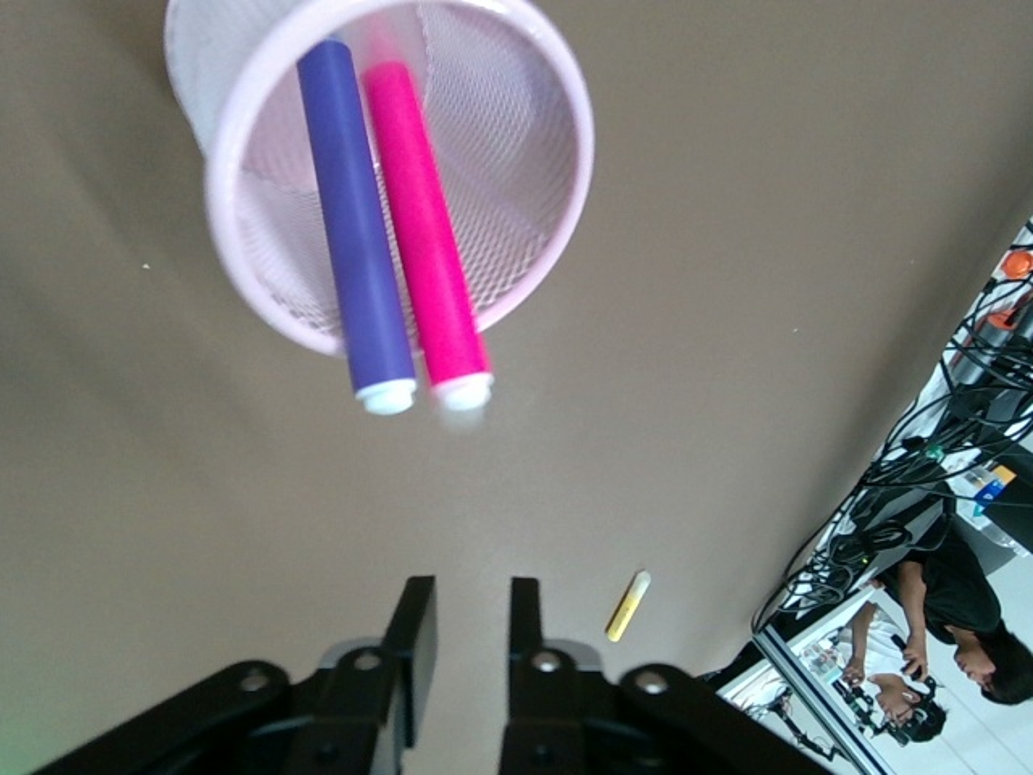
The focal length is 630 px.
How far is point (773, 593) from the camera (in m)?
1.144
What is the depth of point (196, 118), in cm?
15.7
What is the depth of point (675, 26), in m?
0.261
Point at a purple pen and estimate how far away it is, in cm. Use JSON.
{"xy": [354, 242], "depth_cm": 14.8}
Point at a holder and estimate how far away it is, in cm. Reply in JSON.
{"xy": [525, 121], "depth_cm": 16.8}
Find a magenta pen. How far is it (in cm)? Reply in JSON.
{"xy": [423, 242], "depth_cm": 14.9}
